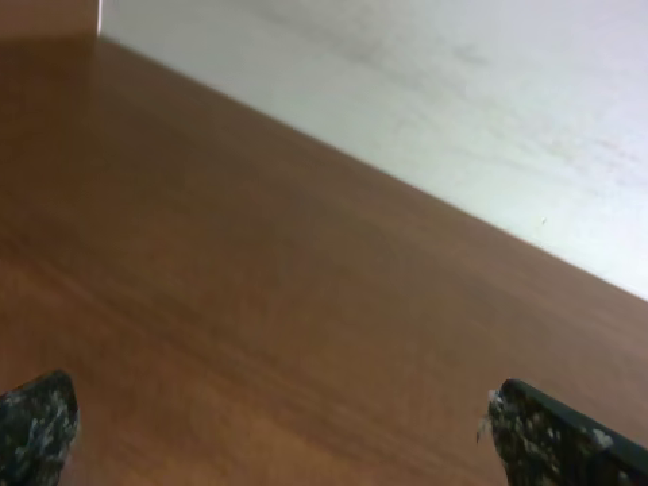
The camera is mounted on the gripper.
Measured from the camera, the surface at x=224, y=100 is 0.622 metres away.
Measured from the camera, the surface at x=204, y=132 is 0.519 metres away.
Measured from the camera, the surface at x=532, y=29 is 0.495 metres away.
Measured from the camera, the surface at x=316, y=397 is 0.282 metres away.
Measured from the camera, the surface at x=432, y=223 is 0.540 metres away.
